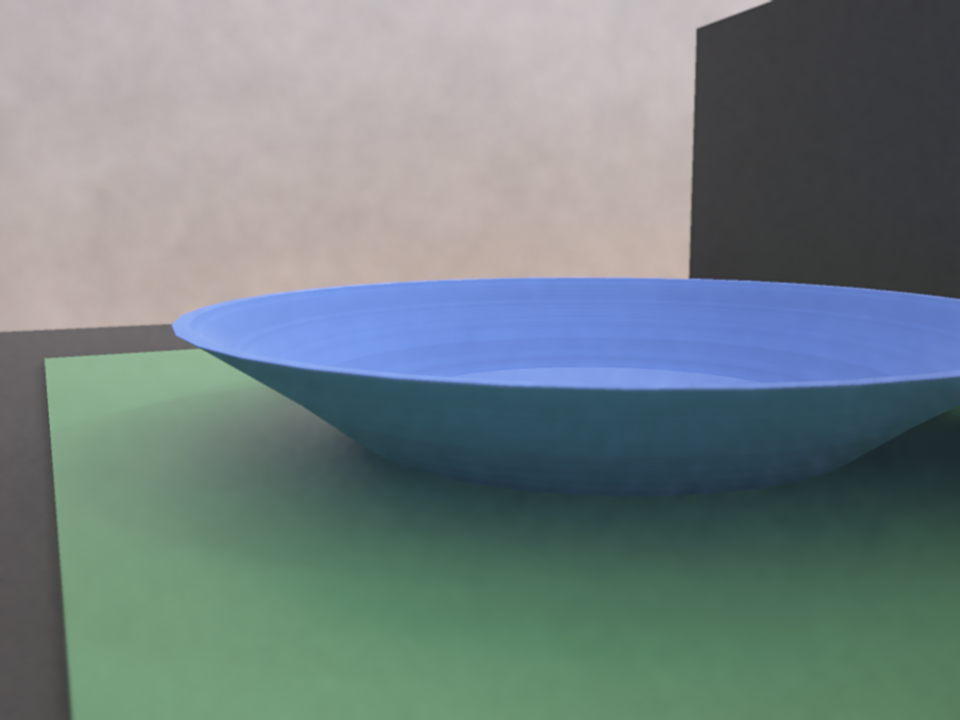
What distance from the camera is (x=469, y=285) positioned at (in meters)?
0.29

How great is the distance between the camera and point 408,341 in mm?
259

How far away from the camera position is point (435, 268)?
66.1 centimetres

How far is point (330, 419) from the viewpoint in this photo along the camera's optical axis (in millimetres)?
175

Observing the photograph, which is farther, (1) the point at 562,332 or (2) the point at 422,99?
(2) the point at 422,99

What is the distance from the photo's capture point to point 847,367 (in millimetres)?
230

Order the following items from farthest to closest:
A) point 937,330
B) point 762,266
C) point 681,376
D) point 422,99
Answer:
point 422,99 → point 762,266 → point 681,376 → point 937,330

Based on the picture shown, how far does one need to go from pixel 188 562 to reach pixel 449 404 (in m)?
0.04

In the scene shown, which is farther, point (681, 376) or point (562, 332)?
point (562, 332)

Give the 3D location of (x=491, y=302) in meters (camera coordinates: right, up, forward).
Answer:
(0.003, 0.016, 0.282)

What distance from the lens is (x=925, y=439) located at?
0.20 meters

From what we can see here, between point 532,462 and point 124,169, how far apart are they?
495 millimetres

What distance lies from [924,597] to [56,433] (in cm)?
16.7

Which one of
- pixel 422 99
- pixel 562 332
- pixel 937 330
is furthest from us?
pixel 422 99

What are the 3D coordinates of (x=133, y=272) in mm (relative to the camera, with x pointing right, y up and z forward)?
(-205, 52, 593)

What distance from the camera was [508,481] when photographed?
0.17 meters

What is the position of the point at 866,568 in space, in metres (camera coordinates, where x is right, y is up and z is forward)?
(0.051, -0.027, 0.131)

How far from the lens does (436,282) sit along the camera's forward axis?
284 mm

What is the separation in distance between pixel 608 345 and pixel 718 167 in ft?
0.59

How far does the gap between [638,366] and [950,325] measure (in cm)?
7.5

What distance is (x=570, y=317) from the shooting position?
28.0 cm

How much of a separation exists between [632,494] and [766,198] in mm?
250
